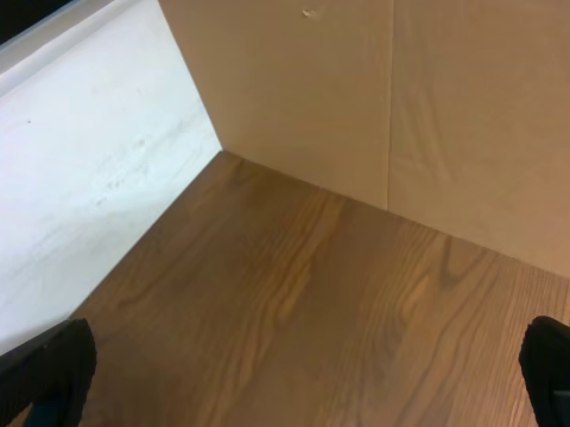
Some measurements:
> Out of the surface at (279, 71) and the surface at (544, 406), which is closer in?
the surface at (544, 406)
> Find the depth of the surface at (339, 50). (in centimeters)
49.9 cm
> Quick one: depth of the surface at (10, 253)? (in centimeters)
59.9 cm
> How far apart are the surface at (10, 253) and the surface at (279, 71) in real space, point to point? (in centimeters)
48.8 cm
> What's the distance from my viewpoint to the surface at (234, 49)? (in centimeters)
61.5 cm
